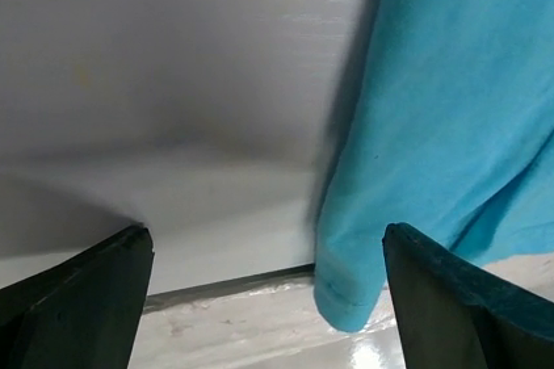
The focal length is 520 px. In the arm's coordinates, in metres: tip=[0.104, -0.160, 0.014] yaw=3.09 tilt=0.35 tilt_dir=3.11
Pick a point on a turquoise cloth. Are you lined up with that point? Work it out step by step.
Turquoise cloth: at (532, 87)
Going straight down, the gripper lands at: (251, 203)
Error right in the picture ≈ 0.088 m
Error up in the picture ≈ 0.024 m
Picture right, in the arm's axes = (cos(yaw), sin(yaw)) = (cos(3.09), sin(3.09)) = (-0.999, 0.052)
Picture up, in the arm's axes = (-sin(yaw), cos(yaw)) = (-0.052, -0.999)
Move = error right × picture right + error up × picture up = 0.088 × (-0.999, 0.052) + 0.024 × (-0.052, -0.999) = (-0.089, -0.019) m
New position = tip + move = (0.104, -0.160) + (-0.089, -0.019) = (0.015, -0.179) m
Length of the move = √((-0.089)² + (-0.019)²) = 0.091 m
Lined up (within 0.02 m)? 0.091 ≥ 0.02, so no
